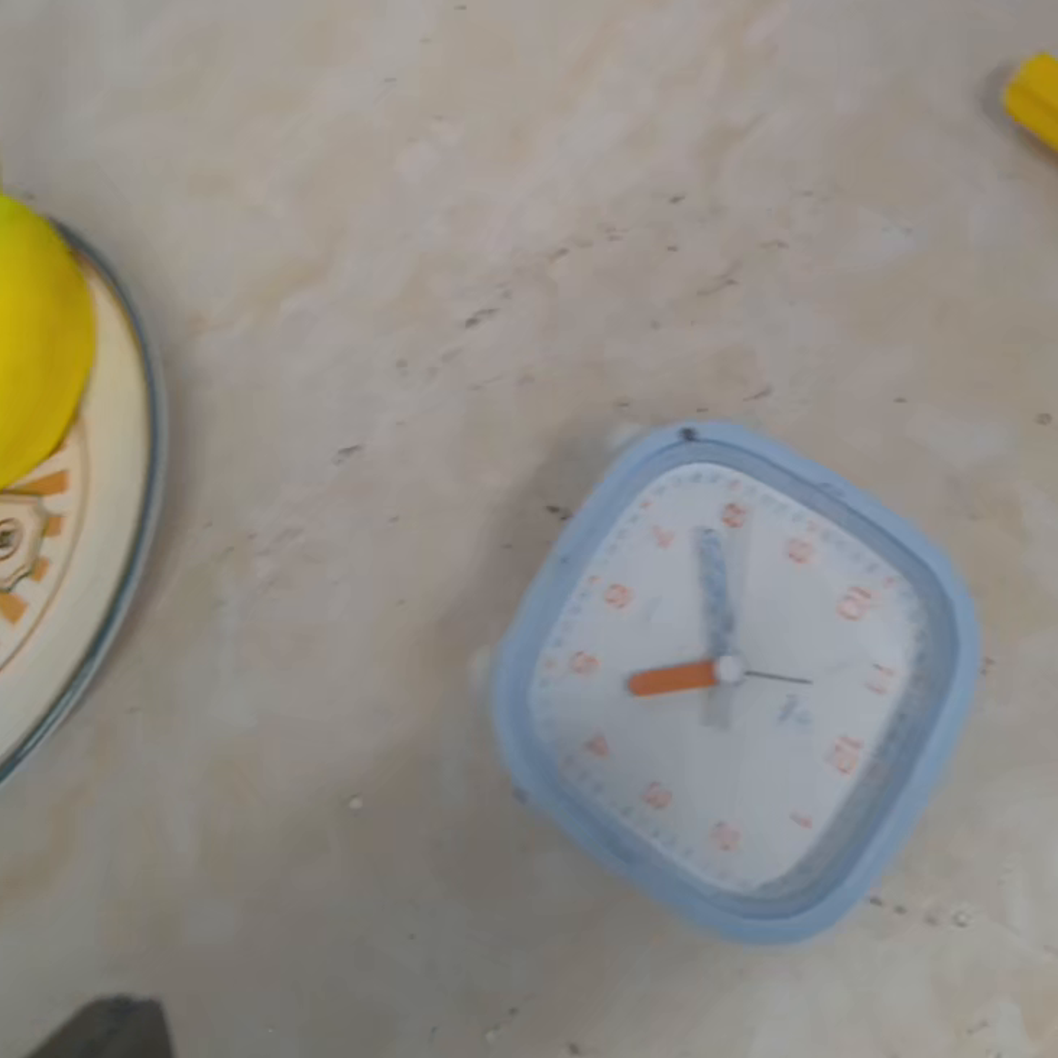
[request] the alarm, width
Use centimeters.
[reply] ~9.2 cm
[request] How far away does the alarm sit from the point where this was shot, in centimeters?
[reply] ~20.9 cm
